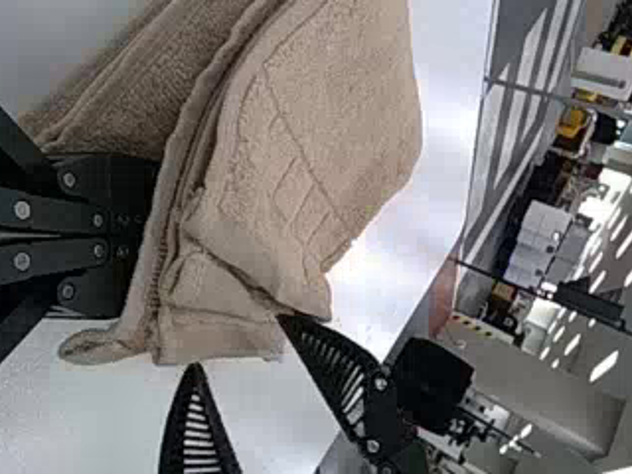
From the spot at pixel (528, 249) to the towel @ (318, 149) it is 9.66m.
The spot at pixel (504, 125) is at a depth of 4.64m.
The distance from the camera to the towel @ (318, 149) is 0.23m.
